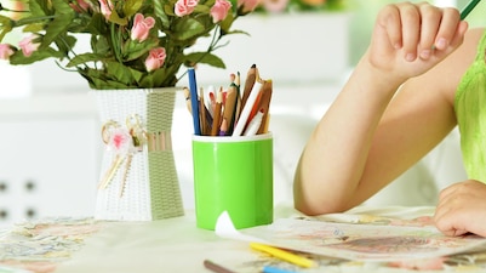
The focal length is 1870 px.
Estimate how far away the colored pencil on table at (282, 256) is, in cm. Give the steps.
Opposite edges: (249, 244), (316, 266)
True size across the view: about 6.7 cm
Size in the image = sqrt((316 - 249)^2 + (266 - 244)^2) = 71 px
Distance from the camera = focal length * true size / size in the image = 1870 * 6.7 / 71 = 176.5 cm
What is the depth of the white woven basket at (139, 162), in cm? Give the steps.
Opposite edges: (138, 88), (138, 221)
True size across the view: about 14.4 cm
Size in the image = 221 - 88 = 133 px
Distance from the camera = focal length * true size / size in the image = 1870 * 14.4 / 133 = 202.5 cm
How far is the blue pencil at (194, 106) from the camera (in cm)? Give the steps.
Opposite edges: (190, 68), (198, 135)
True size across the view: about 7.1 cm
Size in the image = sqrt((198 - 190)^2 + (135 - 68)^2) = 67 px
Distance from the camera = focal length * true size / size in the image = 1870 * 7.1 / 67 = 198.2 cm
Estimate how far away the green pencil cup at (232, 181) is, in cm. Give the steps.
Opposite edges: (237, 137), (237, 228)
True size across the view: about 9.5 cm
Size in the image = 228 - 137 = 91 px
Distance from the camera = focal length * true size / size in the image = 1870 * 9.5 / 91 = 195.2 cm
